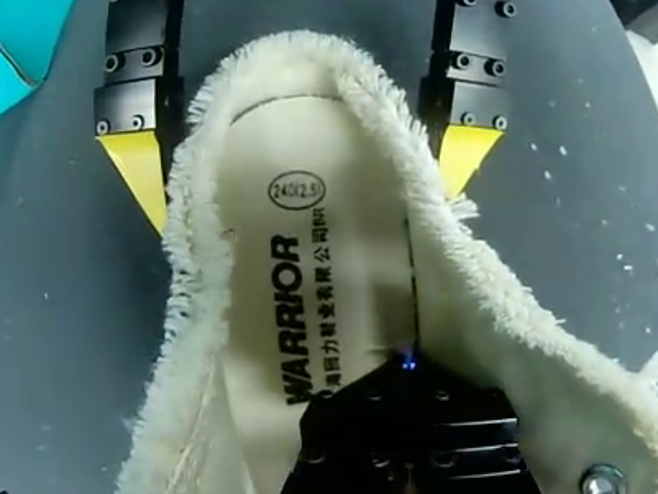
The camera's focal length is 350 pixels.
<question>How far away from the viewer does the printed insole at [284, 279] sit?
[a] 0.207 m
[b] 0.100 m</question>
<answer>b</answer>
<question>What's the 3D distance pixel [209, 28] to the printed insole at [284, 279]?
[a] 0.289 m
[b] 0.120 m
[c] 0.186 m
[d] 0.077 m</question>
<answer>b</answer>
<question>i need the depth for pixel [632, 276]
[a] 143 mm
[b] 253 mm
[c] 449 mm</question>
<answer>a</answer>
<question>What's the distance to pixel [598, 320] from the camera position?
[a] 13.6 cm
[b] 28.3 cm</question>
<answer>a</answer>
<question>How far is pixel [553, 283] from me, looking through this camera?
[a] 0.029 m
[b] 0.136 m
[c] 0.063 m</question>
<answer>b</answer>
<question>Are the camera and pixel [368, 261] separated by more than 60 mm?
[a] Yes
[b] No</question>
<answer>a</answer>
